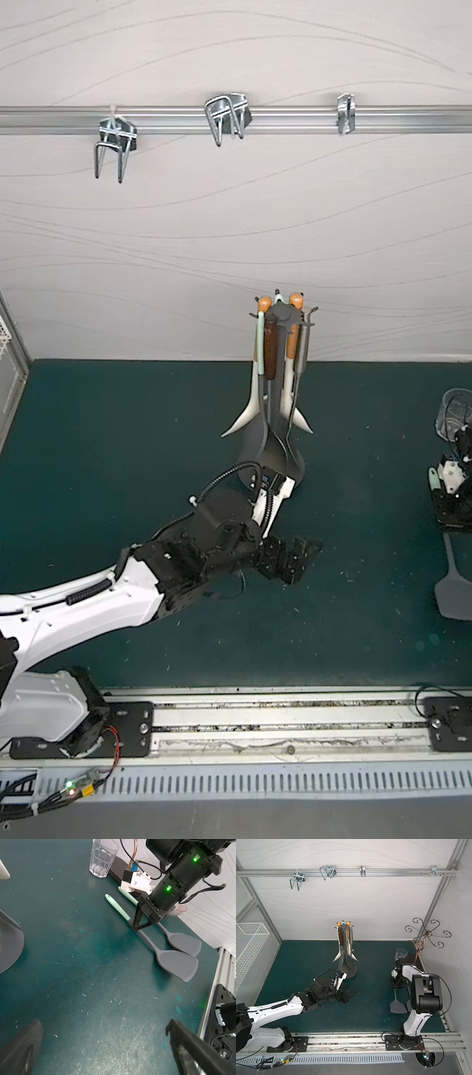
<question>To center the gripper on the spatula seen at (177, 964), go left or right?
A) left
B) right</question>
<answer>B)</answer>
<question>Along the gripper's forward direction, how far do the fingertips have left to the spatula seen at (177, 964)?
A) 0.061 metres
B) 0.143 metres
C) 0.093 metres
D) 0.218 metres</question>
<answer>D)</answer>
